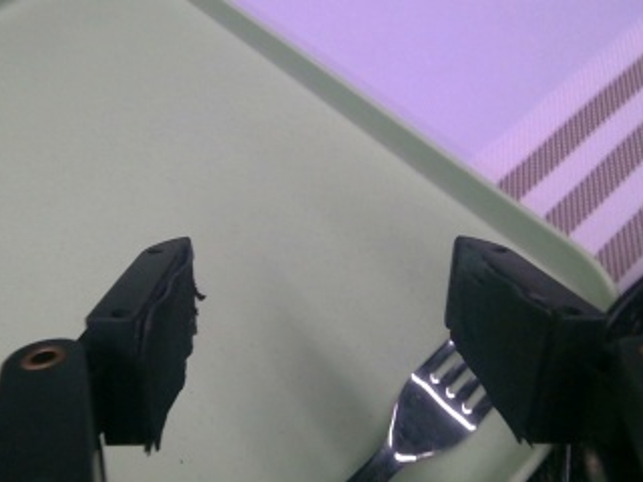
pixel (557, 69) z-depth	22.9 centimeters
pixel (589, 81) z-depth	22.4 centimeters
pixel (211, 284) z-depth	17.1 centimeters
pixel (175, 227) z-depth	18.4 centimeters
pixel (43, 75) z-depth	23.7 centimeters
